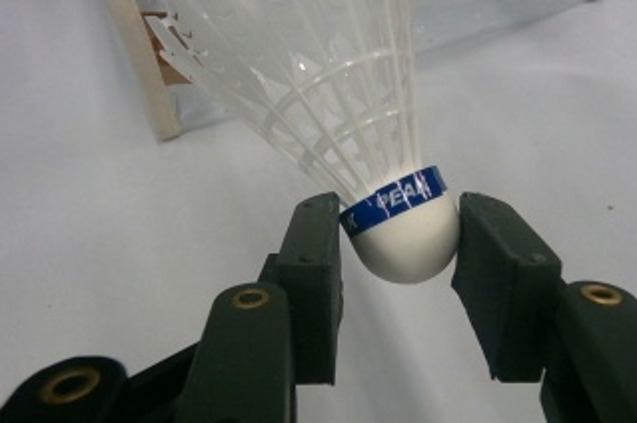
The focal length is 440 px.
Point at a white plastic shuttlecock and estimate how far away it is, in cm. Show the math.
Pixel: (302, 62)
Edges: (285, 153), (410, 32)
Size in pixels = √((410 − 285)² + (153 − 32)²) = 174 px
Physical size ≈ 4.0 cm
Distance from the camera = focal length × physical size / size in pixels = 440 × 4.0 / 174 = 10.1 cm
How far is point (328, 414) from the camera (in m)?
0.152
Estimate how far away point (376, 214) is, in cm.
9.9
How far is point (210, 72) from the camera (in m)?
0.099
